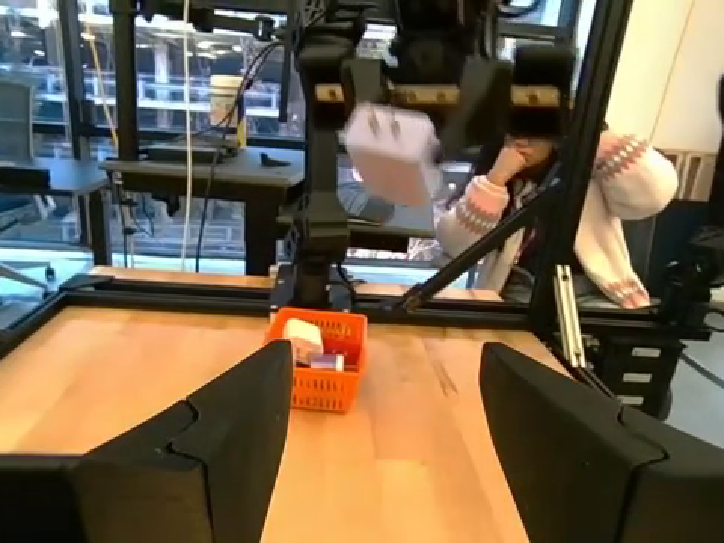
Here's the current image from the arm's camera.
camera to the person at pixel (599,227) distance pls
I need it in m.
Roughly 0.843 meters.
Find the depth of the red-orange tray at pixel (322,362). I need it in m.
I'd estimate 0.512 meters.
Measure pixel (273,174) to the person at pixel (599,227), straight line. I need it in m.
It comes to 0.681 meters.
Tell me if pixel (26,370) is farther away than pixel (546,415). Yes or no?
Yes
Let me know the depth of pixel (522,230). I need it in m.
Pixel (522,230) sits about 0.771 meters away.
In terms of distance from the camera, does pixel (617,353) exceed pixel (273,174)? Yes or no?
No
